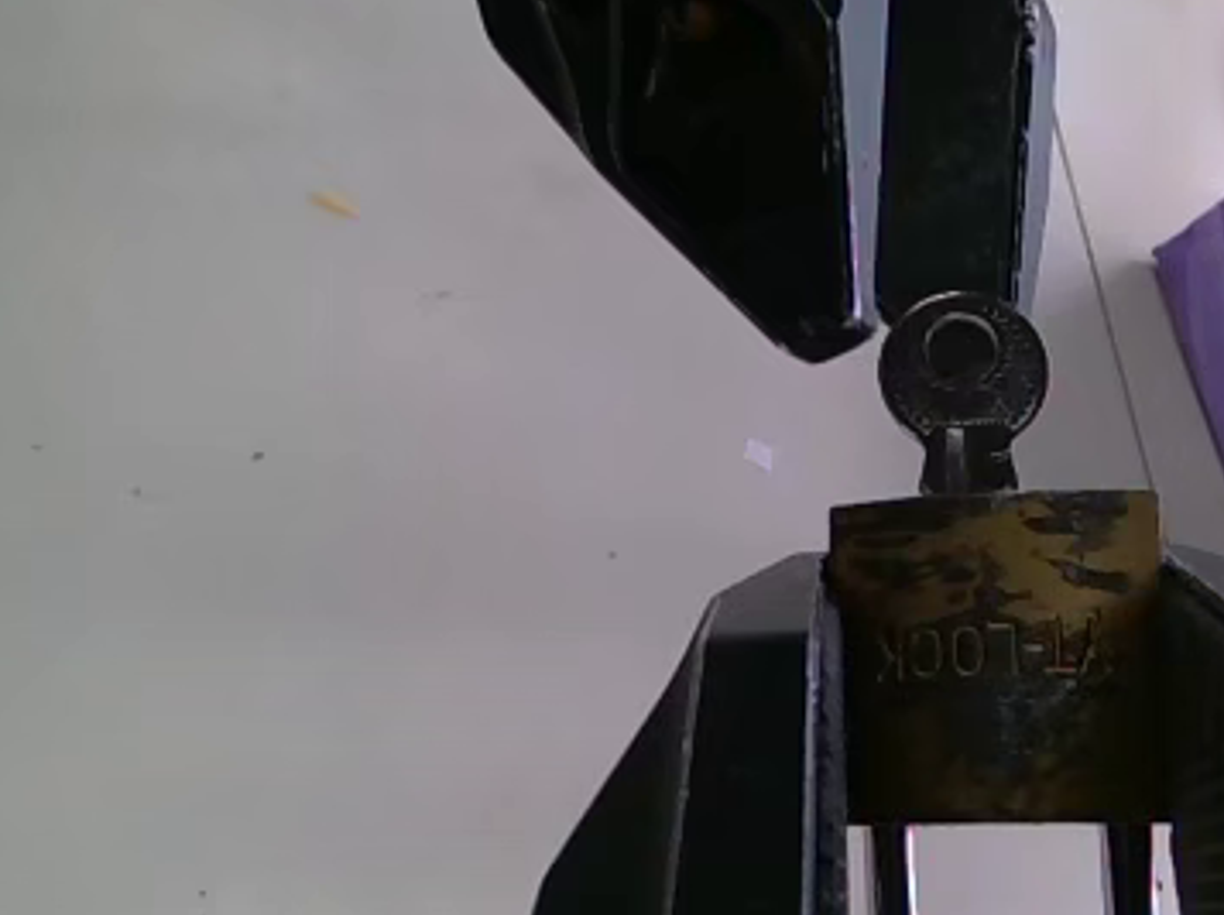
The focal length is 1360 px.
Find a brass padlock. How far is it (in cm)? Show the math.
Pixel: (999, 611)
Endpoints: (995, 495), (995, 820)
Size in the image = 820 - 495 = 325 px
Real size ≈ 2.2 cm
Depth = focal length · real size / size in the image = 1360 · 2.2 / 325 = 9.2 cm
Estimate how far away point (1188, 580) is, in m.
0.09
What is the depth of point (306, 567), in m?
0.18
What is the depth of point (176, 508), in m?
0.18
